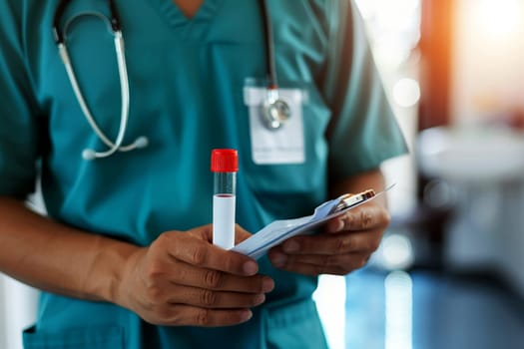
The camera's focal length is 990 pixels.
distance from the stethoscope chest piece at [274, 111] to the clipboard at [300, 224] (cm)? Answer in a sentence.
The vector from the stethoscope chest piece at [274, 111] to the clipboard at [300, 224] has a length of 25.1 centimeters.
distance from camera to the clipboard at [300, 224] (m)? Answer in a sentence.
Looking through the camera, the clipboard at [300, 224] is about 0.900 meters away.
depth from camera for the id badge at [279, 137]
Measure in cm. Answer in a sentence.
The id badge at [279, 137] lies at roughly 113.2 centimeters from the camera.
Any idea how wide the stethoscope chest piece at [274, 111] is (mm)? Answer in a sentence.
For the stethoscope chest piece at [274, 111], the width is 45 millimeters.
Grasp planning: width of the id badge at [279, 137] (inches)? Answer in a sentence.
The physical width of the id badge at [279, 137] comes out to 2.4 inches.
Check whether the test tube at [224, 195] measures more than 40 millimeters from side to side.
No
